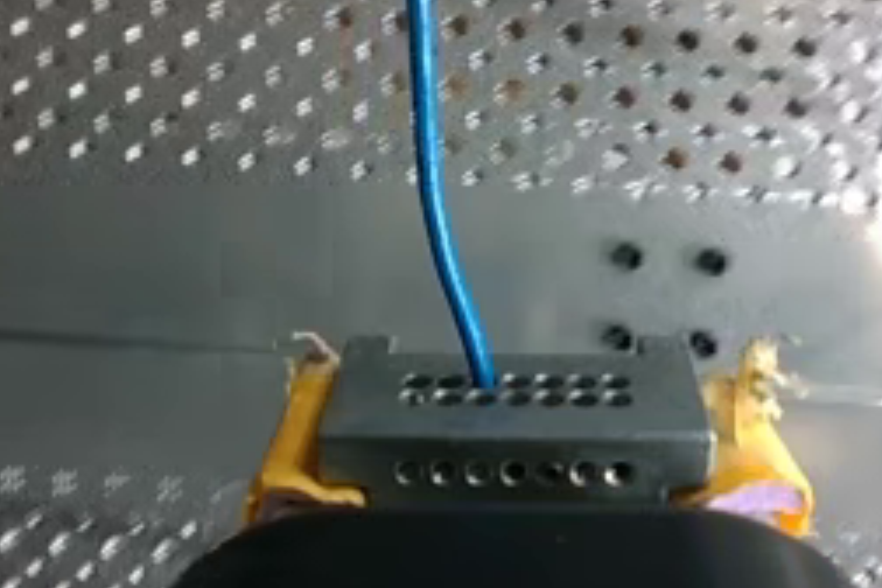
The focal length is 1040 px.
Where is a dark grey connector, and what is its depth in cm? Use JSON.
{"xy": [509, 407], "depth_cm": 11.4}
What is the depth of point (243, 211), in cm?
37.7
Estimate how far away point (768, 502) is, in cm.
11.4
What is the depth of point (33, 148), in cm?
37.5
